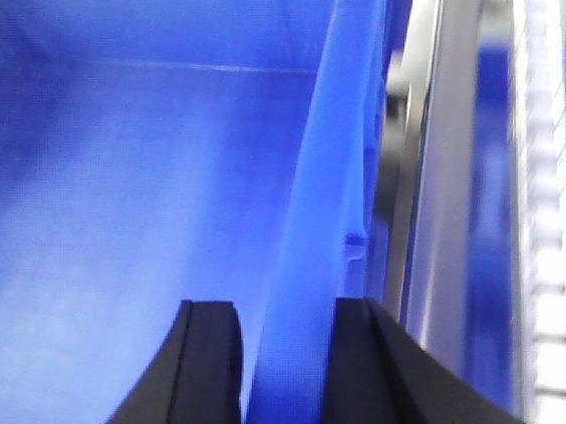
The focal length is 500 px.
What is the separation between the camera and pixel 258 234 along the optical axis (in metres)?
0.311

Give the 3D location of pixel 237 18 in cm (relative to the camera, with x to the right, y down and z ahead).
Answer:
(-3.0, -12.8, 32.6)

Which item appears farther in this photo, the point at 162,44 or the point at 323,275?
the point at 162,44

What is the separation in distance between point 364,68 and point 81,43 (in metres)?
0.285

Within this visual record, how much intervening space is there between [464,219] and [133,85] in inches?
10.14

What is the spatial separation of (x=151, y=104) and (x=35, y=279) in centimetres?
14.1

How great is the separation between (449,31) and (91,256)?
35.6 centimetres

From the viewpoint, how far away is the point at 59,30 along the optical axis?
37.1cm

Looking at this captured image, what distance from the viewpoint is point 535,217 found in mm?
399

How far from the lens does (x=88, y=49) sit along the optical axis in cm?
38.0

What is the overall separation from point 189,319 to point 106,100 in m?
0.306

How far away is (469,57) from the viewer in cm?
43.4

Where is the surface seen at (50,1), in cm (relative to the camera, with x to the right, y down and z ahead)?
(-16.4, -14.9, 34.7)

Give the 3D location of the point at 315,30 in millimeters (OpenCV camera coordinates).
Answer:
(21, -120, 327)

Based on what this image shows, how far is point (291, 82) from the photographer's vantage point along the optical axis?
1.161 feet

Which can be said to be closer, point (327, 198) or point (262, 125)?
point (327, 198)

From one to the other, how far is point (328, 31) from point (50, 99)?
0.272 meters

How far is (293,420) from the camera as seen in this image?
0.299 ft

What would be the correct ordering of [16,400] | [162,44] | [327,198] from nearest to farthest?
1. [327,198]
2. [16,400]
3. [162,44]

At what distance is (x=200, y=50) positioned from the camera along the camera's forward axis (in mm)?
355

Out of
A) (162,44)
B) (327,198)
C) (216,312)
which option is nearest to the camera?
(216,312)

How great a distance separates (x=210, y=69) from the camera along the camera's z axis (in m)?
0.365
